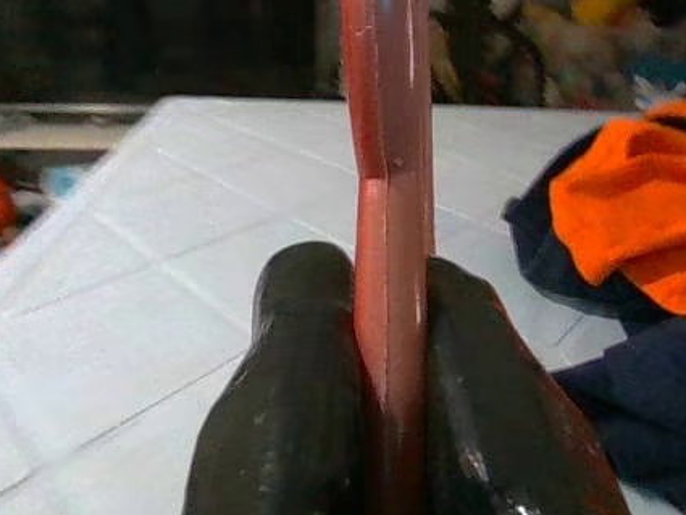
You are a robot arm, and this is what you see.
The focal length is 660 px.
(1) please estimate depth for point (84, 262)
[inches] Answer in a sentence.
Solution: Point (84, 262) has a depth from the camera of 16.7 in.
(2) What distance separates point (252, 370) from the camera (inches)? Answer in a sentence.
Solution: The depth of point (252, 370) is 2.6 in.
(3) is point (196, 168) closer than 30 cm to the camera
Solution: No.
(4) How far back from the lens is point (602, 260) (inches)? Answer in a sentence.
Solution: The camera sees point (602, 260) at a depth of 13.5 in.
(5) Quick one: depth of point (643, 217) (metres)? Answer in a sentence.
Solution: Looking through the camera, point (643, 217) is about 0.345 m away.
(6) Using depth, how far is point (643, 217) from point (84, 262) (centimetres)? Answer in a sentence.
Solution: Point (643, 217) and point (84, 262) sit about 33.7 cm from each other.
